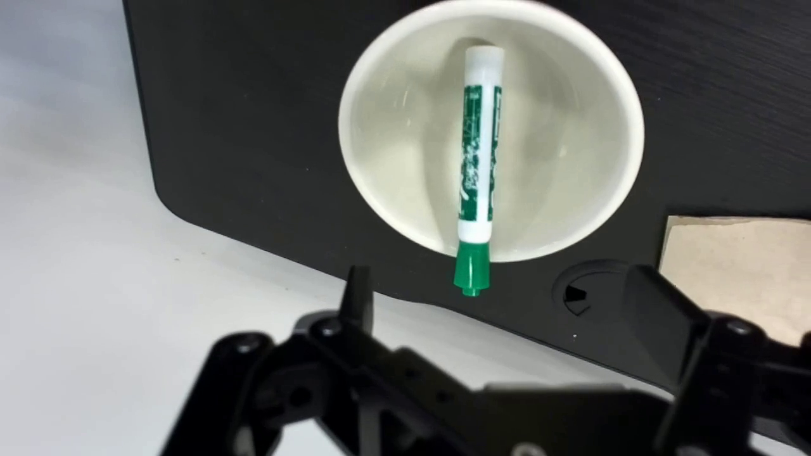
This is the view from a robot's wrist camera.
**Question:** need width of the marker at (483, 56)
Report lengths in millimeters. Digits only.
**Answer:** 15

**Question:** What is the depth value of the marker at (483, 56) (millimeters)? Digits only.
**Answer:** 198

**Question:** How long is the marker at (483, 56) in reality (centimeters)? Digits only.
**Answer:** 11.7

